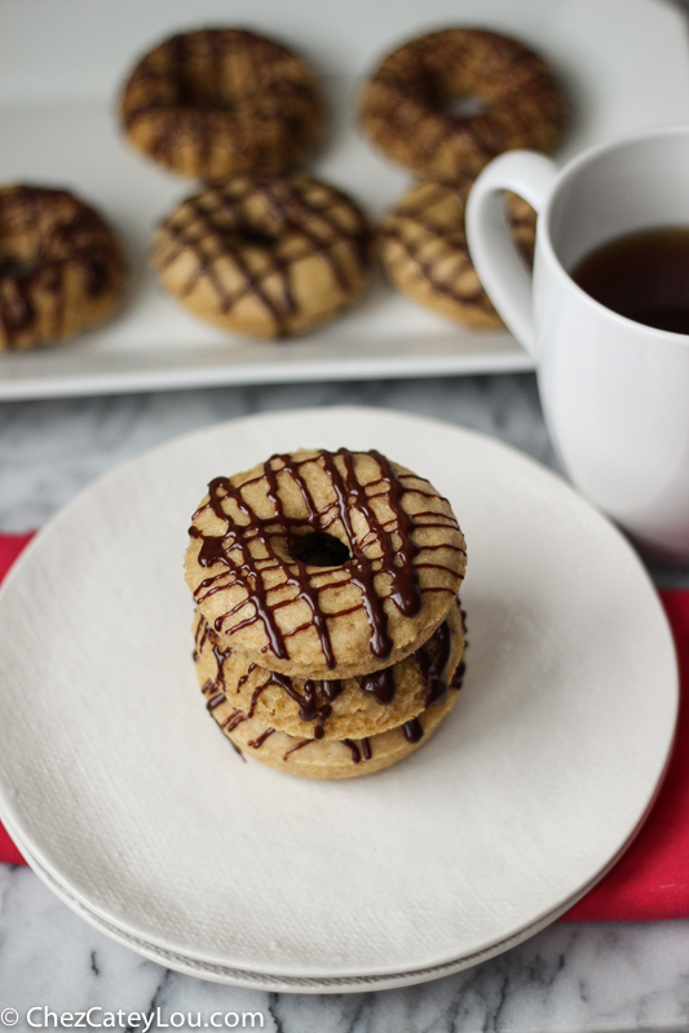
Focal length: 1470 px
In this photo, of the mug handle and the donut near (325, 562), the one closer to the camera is the donut.
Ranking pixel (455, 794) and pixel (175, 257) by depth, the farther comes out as pixel (175, 257).
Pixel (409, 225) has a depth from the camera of 64.4 centimeters.
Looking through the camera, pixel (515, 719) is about 47.9 centimeters away.
